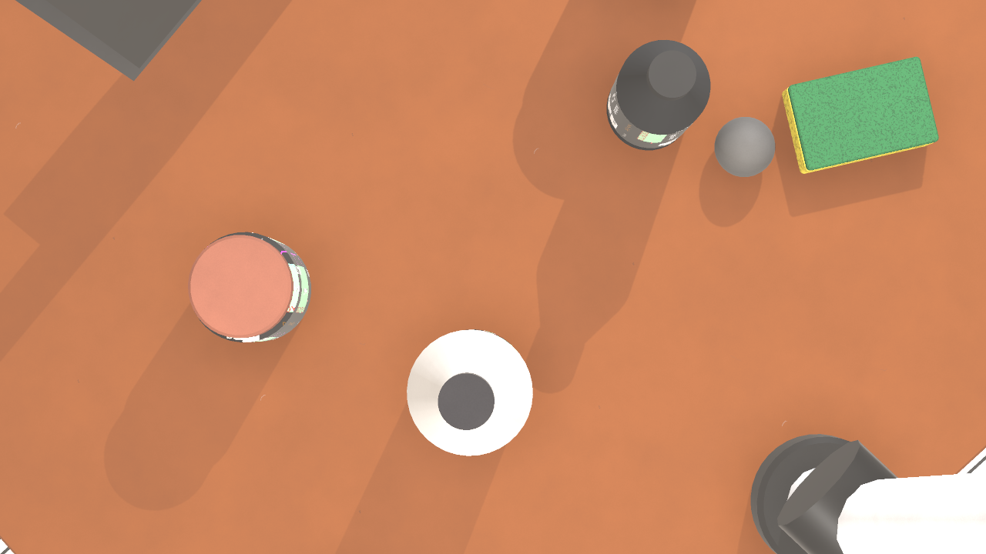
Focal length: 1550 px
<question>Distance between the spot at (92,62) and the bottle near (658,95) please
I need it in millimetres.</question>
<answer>426 millimeters</answer>
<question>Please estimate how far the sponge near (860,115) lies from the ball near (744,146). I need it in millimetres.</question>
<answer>88 millimeters</answer>
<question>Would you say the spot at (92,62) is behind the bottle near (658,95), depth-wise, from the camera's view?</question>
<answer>Yes</answer>
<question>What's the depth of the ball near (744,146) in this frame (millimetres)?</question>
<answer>1082 millimeters</answer>
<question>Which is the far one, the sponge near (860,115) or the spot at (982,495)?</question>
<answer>The sponge near (860,115)</answer>
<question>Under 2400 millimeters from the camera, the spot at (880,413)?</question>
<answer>Yes</answer>
